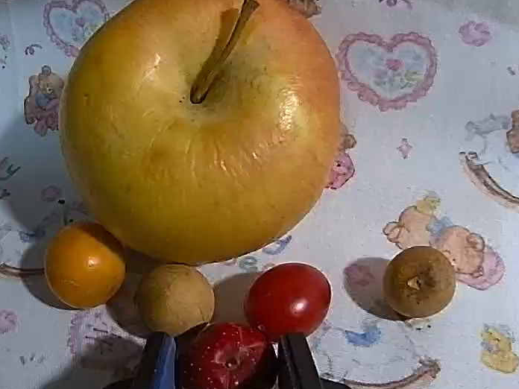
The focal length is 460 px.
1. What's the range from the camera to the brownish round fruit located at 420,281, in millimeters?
Estimated at 129 mm.
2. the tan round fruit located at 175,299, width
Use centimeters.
I'd estimate 2.2 cm.
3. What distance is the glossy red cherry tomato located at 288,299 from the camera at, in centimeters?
I'd say 12.9 cm.
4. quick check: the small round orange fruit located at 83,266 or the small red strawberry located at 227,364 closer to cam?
The small red strawberry, I think.
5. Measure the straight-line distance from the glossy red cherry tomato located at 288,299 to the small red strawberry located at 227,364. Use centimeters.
Somewhere around 2.7 cm.
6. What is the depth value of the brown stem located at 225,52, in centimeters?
I'd say 11.2 cm.
